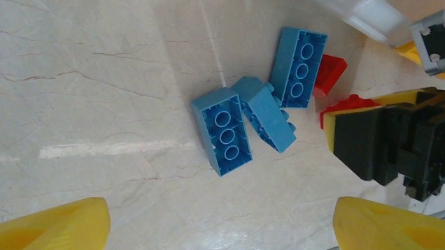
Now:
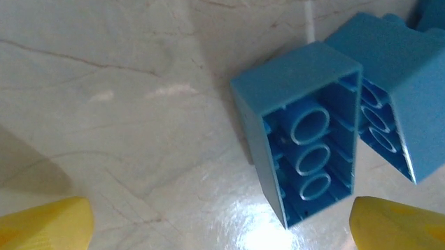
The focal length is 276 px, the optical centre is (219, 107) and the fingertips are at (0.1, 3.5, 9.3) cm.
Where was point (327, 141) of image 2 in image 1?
[235, 130]
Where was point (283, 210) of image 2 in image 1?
[217, 164]
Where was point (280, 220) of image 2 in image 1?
[216, 171]
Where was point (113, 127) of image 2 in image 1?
[142, 121]
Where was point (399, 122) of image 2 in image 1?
[258, 117]
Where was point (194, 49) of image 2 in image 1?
[176, 89]
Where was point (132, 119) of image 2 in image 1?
[150, 118]
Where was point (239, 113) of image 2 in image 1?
[195, 118]
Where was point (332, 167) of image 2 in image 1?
[240, 145]
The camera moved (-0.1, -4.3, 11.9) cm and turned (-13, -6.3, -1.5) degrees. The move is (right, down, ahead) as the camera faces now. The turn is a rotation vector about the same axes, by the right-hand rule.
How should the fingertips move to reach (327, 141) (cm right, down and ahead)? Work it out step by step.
Same point in image 1: (235, 130)
Lens distortion: small
Corrected for the turn = (235, 130) rotated by (13, 6.3, 1.5) degrees = (266, 68)
Disparity in y = 68 − 141 = -73 px
Pixels from centre = 68 − 107 = -39 px
Depth = (focal length × move down − pixels from centre × move ahead) / disparity = (276 × (-4.3) − (-39) × 11.9) / (-73) = (-1186.8 − (-464.1)) / (-73) = -722.7 / (-73) = 9.9 cm
Right of the camera = (x − centre x) × depth / focal length = (327 − 219) × 9.9 / 276 = 3.9 cm
Down from the camera = (y − centre y) × depth / focal length = (141 − 107) × 9.9 / 276 = 1.2 cm
Offset = (right, down, depth) − fingertips = (3.9, 1.2, 9.9) − (0.1, 3.5, 9.3) = (3.8, -2.3, 0.6) cm
Is that point where the fingertips would close? no
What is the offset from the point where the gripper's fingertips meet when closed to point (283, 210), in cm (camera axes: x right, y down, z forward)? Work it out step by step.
Same point in image 1: (217, 164)
Lens distortion: small
Corrected for the turn = (217, 164) rotated by (13, 6.3, 1.5) degrees = (247, 101)
Disparity in y = 101 − 210 = -109 px
Pixels from centre = 101 − 107 = -6 px
Depth = (focal length × move down − pixels from centre × move ahead) / disparity = (276 × (-4.3) − (-6) × 11.9) / (-109) = (-1186.8 − (-71.4)) / (-109) = -1115.4 / (-109) = 10.2 cm
Right of the camera = (x − centre x) × depth / focal length = (283 − 219) × 10.2 / 276 = 2.4 cm
Down from the camera = (y − centre y) × depth / focal length = (210 − 107) × 10.2 / 276 = 3.8 cm
Offset = (right, down, depth) − fingertips = (2.4, 3.8, 10.2) − (0.1, 3.5, 9.3) = (2.3, 0.3, 0.9) cm
Is that point where the fingertips would close? maybe
